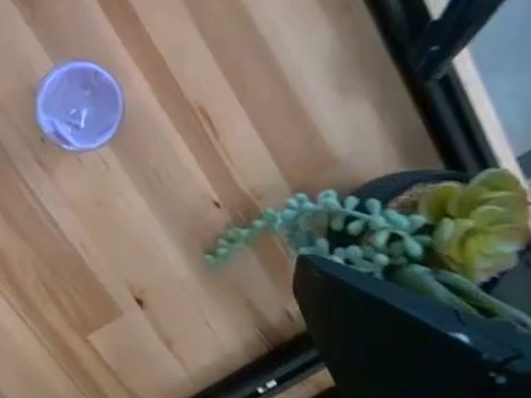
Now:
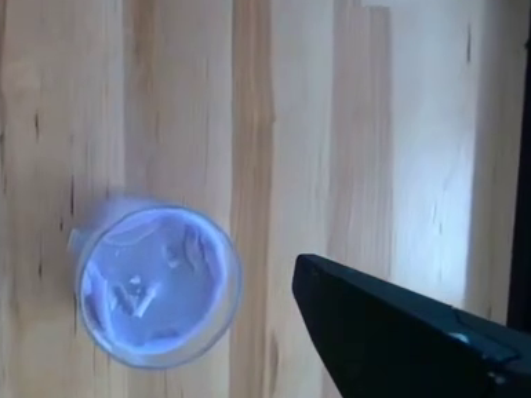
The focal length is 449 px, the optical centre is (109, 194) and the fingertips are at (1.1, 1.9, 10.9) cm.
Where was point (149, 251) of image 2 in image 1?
[71, 92]
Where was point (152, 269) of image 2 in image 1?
[78, 101]
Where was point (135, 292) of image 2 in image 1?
[76, 117]
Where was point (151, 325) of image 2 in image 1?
[93, 129]
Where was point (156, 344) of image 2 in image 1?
[102, 137]
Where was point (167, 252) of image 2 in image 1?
[80, 88]
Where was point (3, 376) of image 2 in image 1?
[60, 203]
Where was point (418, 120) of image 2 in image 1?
out of view
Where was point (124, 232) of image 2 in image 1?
[53, 91]
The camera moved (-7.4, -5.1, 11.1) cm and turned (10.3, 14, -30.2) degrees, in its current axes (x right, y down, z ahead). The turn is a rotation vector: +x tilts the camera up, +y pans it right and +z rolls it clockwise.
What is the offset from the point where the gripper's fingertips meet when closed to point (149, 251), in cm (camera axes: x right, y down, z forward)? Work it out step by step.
Same point in image 1: (71, 92)
Lens distortion: small
With the camera's turn undone = (71, 92) rotated by (-10.3, -14, 30.2) degrees = (1, 135)
Shift in x = 1 − 149 = -148 px
Pixels from centre = 1 − 109 = -108 px
Depth = (focal length × move right − pixels from centre × move ahead) / shift = (449 × (-7.4) − (-108) × 11.1) / (-148) = (-3322.6 − (-1198.8)) / (-148) = -2123.8 / (-148) = 14.4 cm
Right of the camera = (x − centre x) × depth / focal length = (149 − 109) × 14.4 / 449 = 1.3 cm
Down from the camera = (y − centre y) × depth / focal length = (251 − 194) × 14.4 / 449 = 1.8 cm
Offset = (right, down, depth) − fingertips = (1.3, 1.8, 14.4) − (1.1, 1.9, 10.9) = (0.2, -0.1, 3.5) cm
Between the fingers? no
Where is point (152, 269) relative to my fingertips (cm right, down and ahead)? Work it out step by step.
Same point in image 1: (78, 101)
Lens distortion: small
With the camera's turn undone = (78, 101) rotated by (-10.3, -14, 30.2) degrees = (2, 146)
Shift in x = 2 − 152 = -150 px
Pixels from centre = 2 − 109 = -107 px
Depth = (focal length × move right − pixels from centre × move ahead) / shift = (449 × (-7.4) − (-107) × 11.1) / (-150) = (-3322.6 − (-1187.7)) / (-150) = -2134.9 / (-150) = 14.2 cm
Right of the camera = (x − centre x) × depth / focal length = (152 − 109) × 14.2 / 449 = 1.4 cm
Down from the camera = (y − centre y) × depth / focal length = (269 − 194) × 14.2 / 449 = 2.4 cm
Offset = (right, down, depth) − fingertips = (1.4, 2.4, 14.2) − (1.1, 1.9, 10.9) = (0.3, 0.5, 3.3) cm
Between the fingers? no
